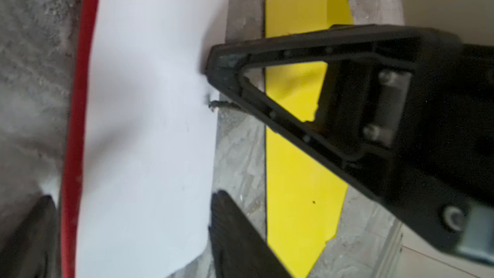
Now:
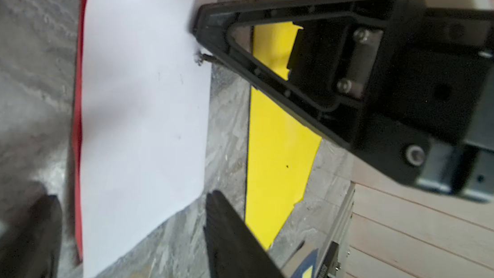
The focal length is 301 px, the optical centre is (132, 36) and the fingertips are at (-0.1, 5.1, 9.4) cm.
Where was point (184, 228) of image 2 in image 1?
[196, 275]
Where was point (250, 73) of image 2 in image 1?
[265, 116]
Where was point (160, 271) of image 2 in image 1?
out of view
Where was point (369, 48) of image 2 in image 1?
[397, 92]
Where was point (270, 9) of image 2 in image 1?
[284, 49]
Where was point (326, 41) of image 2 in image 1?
[349, 80]
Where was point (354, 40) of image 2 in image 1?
[379, 82]
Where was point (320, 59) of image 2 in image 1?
[343, 101]
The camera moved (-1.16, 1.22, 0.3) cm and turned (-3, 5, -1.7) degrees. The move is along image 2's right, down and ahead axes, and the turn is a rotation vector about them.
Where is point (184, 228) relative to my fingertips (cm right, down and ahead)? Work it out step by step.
Same point in image 1: (196, 275)
Lens distortion: small
Without the rotation = (196, 275) rotated by (3, -5, 1.7) degrees = (161, 249)
Parallax in x = 161 − 184 = -23 px
Pixels from centre = 161 − 132 = 29 px
Depth = (focal length × move right − pixels from centre × move ahead) / parallax = (301 × (-1.16) − 29 × 0.3) / (-23) = (-349.16 − 8.7) / (-23) = -357.86 / (-23) = 15.6 cm
Right of the camera ≈ 2.7 cm
Down from the camera ≈ 9.3 cm
Offset = (right, down, depth) − fingertips = (2.7, 9.3, 15.6) − (-0.1, 5.1, 9.4) = (2.8, 4.2, 6.2) cm
Would closing now pinch that exact spot? no
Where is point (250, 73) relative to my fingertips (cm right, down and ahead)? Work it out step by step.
Same point in image 1: (265, 116)
Lens distortion: small
Without the rotation = (265, 116) rotated by (3, -5, 1.7) degrees = (231, 100)
Parallax in y = 100 − 73 = 27 px
Pixels from centre = 100 − 36 = 64 px
Depth = (focal length × move down − pixels from centre × move ahead) / parallax = (301 × 1.22 − 64 × 0.3) / 27 = (367.22 − 19.2) / 27 = 348.02 / 27 = 12.9 cm
Right of the camera = (x − centre x) × depth / focal length = (250 − 132) × 12.9 / 301 = 5.1 cm
Down from the camera = (y − centre y) × depth / focal length = (73 − 36) × 12.9 / 301 = 1.6 cm
Offset = (right, down, depth) − fingertips = (5.1, 1.6, 12.9) − (-0.1, 5.1, 9.4) = (5.2, -3.5, 3.5) cm
Would closing now pinch that exact spot? no
